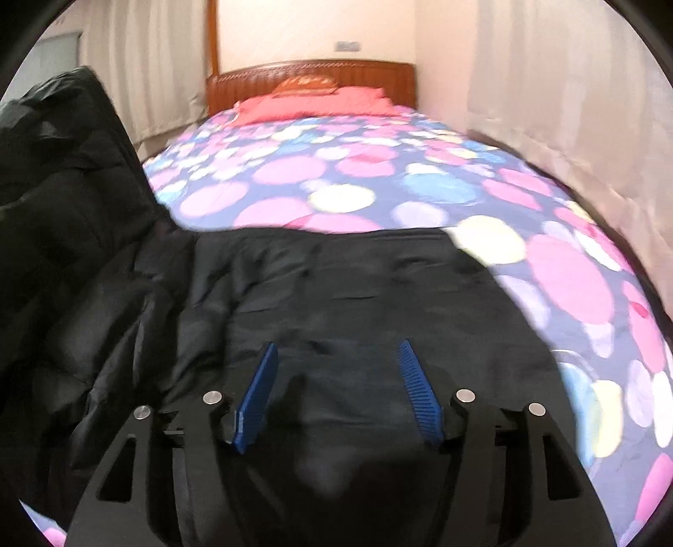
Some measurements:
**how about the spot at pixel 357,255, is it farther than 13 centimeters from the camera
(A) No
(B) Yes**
(B) Yes

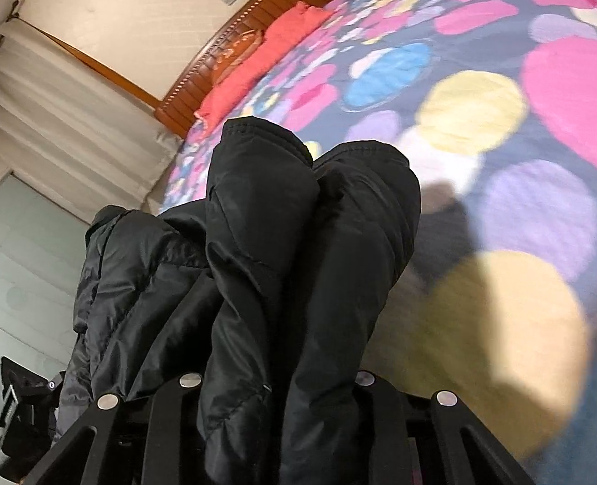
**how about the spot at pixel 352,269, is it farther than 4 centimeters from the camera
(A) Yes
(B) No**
(A) Yes

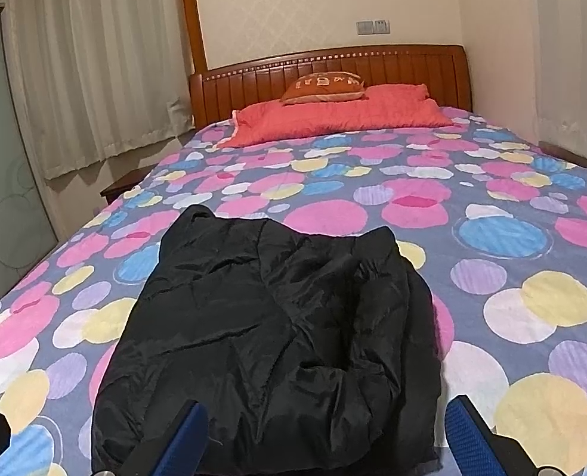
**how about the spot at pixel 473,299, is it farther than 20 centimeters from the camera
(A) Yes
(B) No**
(A) Yes

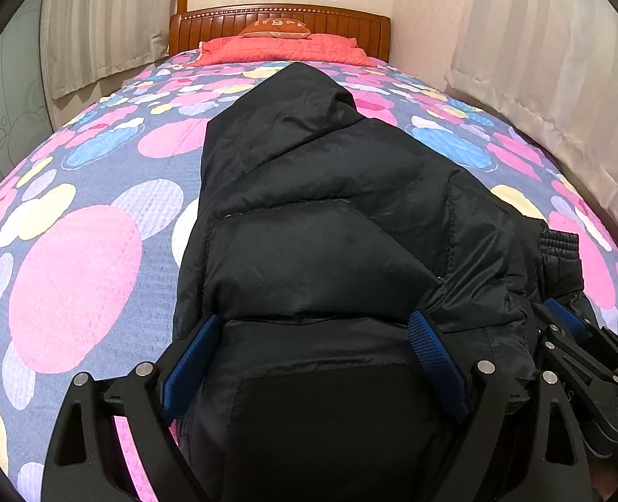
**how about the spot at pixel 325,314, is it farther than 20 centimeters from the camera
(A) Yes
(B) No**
(B) No

